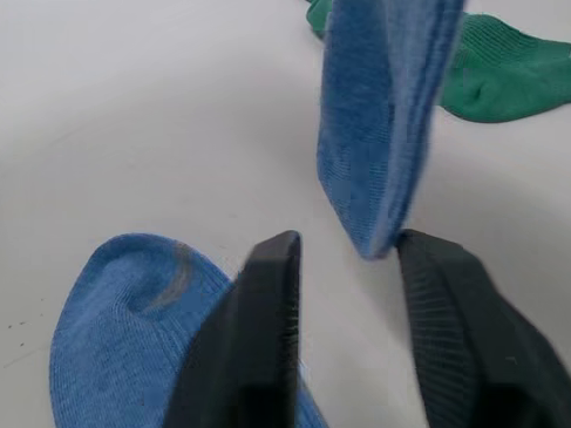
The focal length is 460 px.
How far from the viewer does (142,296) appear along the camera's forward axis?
18.7cm

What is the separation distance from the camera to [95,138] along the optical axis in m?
0.29

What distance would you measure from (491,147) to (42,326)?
0.742 feet

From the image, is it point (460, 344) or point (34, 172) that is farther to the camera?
point (34, 172)

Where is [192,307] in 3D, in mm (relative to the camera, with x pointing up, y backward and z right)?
(-36, -180, -35)

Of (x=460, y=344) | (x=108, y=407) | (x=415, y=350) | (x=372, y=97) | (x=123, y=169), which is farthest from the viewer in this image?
(x=123, y=169)

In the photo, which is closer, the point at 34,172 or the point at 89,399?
the point at 89,399

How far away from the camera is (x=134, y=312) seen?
0.596 ft

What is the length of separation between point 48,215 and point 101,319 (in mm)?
90

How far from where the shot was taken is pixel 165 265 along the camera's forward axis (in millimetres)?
197

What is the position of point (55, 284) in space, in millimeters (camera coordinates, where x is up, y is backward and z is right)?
(-31, -211, -102)

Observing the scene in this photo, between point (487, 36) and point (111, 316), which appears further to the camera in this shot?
point (487, 36)

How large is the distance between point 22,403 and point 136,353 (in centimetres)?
4.6

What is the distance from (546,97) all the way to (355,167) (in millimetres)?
185

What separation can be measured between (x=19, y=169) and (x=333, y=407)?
0.769 ft

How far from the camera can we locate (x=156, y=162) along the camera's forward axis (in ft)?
0.86

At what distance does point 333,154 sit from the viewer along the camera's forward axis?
13.5 centimetres

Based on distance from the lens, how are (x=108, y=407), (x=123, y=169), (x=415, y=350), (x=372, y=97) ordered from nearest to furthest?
(x=415, y=350) → (x=372, y=97) → (x=108, y=407) → (x=123, y=169)

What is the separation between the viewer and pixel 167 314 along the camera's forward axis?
0.588ft

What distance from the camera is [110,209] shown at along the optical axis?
240 millimetres

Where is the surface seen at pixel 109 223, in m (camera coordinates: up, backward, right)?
(-0.005, -0.232, -0.087)

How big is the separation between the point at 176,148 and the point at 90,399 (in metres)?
0.15

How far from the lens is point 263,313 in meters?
0.07
